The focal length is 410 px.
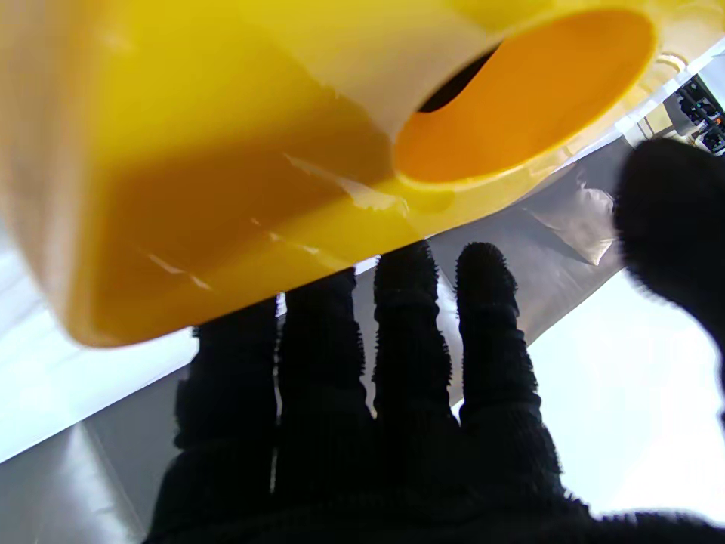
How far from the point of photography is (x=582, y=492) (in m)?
0.447

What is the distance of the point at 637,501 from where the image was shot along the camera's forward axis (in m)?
0.459

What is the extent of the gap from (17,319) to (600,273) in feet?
2.273

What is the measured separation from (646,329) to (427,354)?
65.8 centimetres

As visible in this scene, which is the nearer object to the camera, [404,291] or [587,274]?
[404,291]

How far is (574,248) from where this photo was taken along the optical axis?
0.643 metres

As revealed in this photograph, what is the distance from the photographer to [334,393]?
0.290ft

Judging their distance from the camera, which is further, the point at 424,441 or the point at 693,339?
the point at 693,339

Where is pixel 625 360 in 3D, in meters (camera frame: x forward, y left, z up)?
(0.557, -0.379, -0.128)

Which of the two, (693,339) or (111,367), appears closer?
(111,367)

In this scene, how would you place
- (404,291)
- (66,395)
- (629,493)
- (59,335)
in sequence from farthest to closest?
(629,493) → (66,395) → (59,335) → (404,291)

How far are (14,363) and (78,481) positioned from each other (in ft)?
0.611

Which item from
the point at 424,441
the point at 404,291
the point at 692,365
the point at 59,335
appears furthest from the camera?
the point at 692,365

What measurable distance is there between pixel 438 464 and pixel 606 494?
0.509 meters

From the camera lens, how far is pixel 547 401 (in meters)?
0.493

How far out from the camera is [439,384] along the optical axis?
100 millimetres

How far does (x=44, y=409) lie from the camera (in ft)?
0.993

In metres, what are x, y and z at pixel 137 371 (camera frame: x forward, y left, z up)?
(0.348, 0.178, -0.079)

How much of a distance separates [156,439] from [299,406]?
0.352 m

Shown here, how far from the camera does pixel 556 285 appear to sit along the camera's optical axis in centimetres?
59.3

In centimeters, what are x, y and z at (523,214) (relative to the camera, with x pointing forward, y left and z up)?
(64.5, -26.2, 9.4)

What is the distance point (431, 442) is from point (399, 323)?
0.031m

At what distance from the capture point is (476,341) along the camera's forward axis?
0.114 metres
